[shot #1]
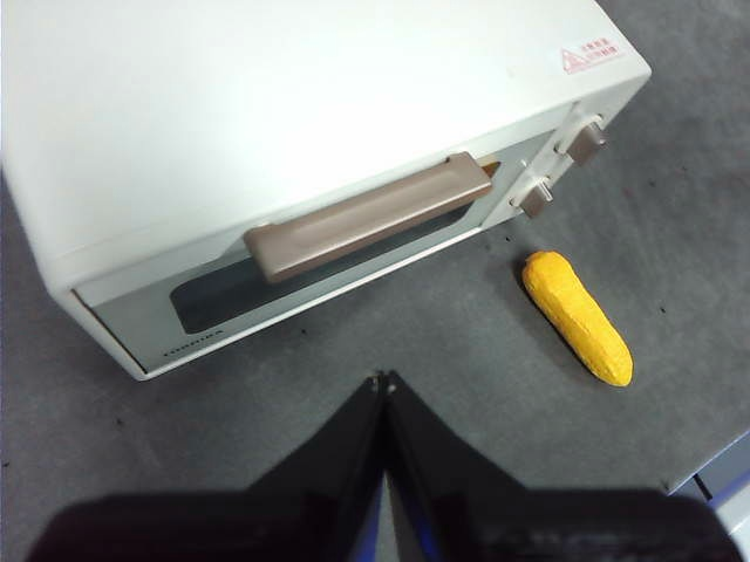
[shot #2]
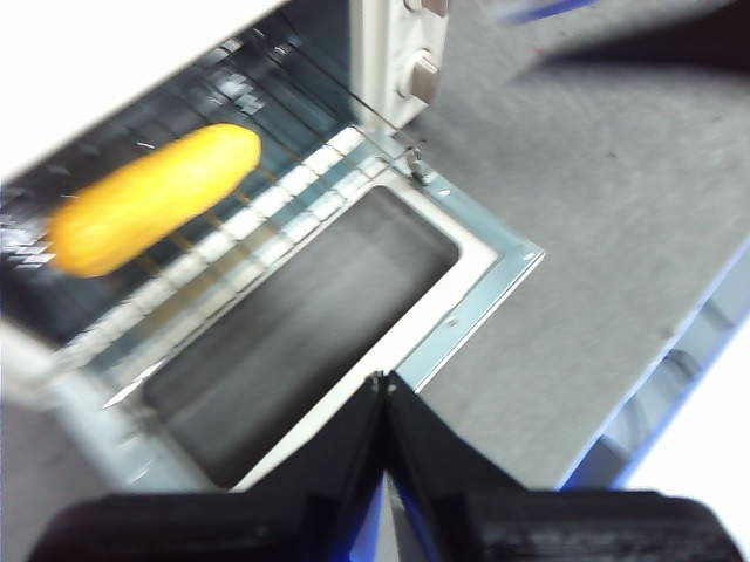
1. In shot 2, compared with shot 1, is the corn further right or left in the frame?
left
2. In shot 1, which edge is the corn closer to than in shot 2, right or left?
right
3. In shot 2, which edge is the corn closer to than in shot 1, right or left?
left
